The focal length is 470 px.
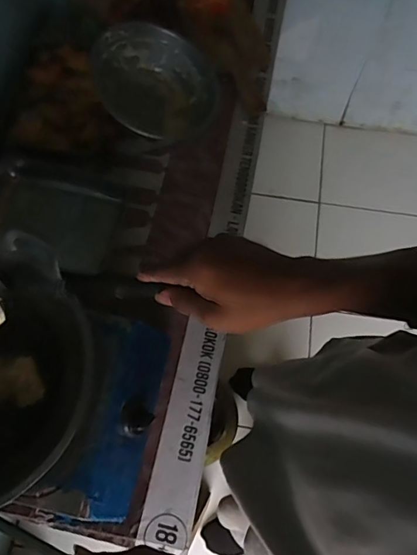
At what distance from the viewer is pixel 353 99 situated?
5.435ft

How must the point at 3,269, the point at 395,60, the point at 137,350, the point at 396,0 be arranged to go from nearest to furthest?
the point at 3,269 < the point at 137,350 < the point at 396,0 < the point at 395,60

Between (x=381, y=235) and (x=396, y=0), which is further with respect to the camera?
(x=381, y=235)

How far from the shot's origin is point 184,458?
2.329 feet

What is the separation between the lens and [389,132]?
1719mm

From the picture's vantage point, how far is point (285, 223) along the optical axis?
1.671m

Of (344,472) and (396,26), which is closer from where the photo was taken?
(344,472)

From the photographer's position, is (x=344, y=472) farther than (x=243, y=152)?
No

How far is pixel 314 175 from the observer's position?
172.1cm

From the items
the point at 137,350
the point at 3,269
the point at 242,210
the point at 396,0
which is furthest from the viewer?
the point at 396,0

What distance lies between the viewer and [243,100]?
3.185 ft

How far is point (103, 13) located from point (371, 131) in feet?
3.519

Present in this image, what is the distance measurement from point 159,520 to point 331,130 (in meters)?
1.499

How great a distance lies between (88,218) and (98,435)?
403 millimetres

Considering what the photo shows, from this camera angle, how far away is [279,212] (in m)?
1.664

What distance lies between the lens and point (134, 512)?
683 millimetres

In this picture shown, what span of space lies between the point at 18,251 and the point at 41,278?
0.152ft

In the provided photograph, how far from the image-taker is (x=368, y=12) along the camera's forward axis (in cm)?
138.1

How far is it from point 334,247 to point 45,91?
1.110 meters

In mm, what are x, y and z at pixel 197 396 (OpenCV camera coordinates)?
(-18, 192, 747)

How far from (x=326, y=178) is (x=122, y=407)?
1.306 m

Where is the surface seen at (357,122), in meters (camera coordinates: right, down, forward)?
(0.548, -0.570, 1.731)

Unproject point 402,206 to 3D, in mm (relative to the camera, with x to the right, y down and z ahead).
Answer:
(674, -245, 1634)
